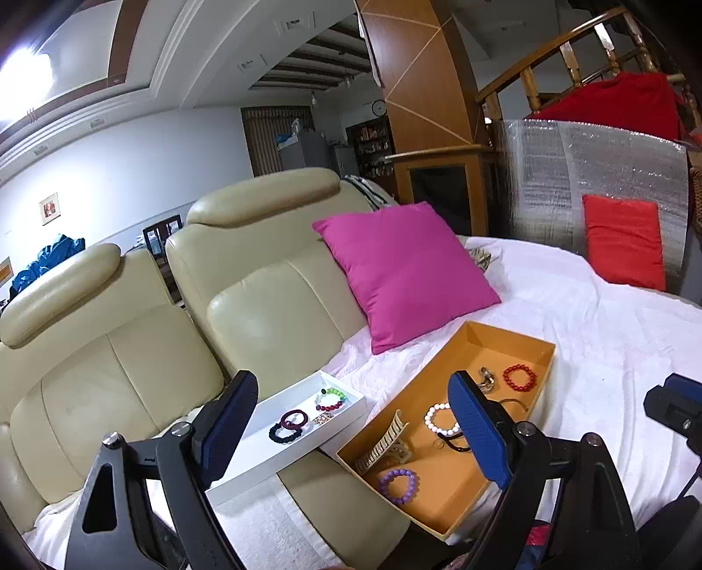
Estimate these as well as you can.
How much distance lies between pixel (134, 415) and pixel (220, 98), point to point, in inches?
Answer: In the real scene, pixel (134, 415) and pixel (220, 98) are separated by 176.0 in, point to point.
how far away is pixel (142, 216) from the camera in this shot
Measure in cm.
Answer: The distance from the camera to pixel (142, 216) is 275.8 cm.
